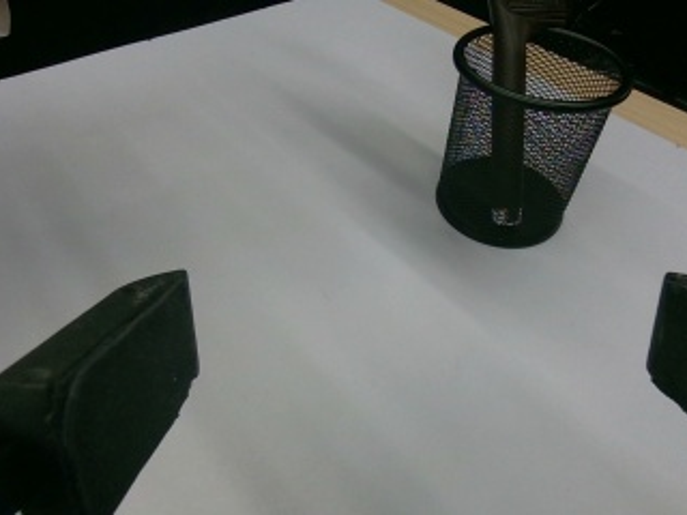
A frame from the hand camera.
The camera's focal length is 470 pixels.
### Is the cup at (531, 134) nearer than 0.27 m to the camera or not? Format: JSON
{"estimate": true}

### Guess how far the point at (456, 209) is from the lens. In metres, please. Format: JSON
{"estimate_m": 0.277}

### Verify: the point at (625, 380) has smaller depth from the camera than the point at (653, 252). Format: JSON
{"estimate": true}

